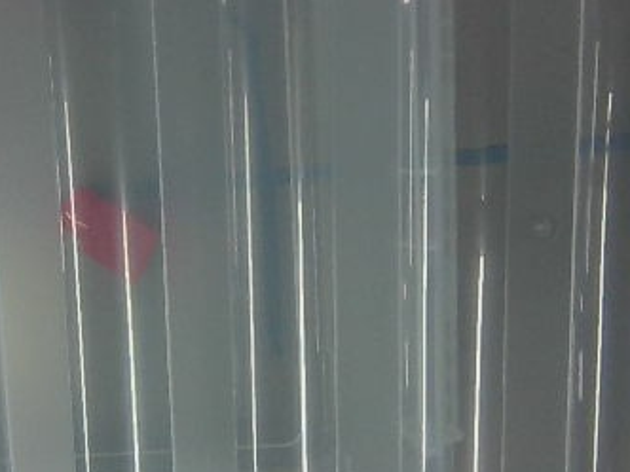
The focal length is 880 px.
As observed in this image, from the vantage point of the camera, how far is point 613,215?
1.062ft

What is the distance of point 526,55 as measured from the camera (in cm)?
31.4

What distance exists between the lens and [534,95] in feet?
1.037

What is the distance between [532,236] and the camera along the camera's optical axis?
323 millimetres

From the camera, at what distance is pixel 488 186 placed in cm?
32.0

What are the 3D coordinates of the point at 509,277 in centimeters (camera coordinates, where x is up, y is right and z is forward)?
(-1.5, 7.0, 32.5)

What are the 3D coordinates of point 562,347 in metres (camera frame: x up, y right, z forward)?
(-0.041, 0.091, 0.330)

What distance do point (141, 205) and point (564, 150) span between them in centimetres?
15.2

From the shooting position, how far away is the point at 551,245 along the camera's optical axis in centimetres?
32.4

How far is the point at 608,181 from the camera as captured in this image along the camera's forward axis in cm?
32.2

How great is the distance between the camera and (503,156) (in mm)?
318

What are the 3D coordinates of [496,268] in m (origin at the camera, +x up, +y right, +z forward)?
(-0.012, 0.065, 0.324)

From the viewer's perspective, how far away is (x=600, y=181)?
32.1 centimetres
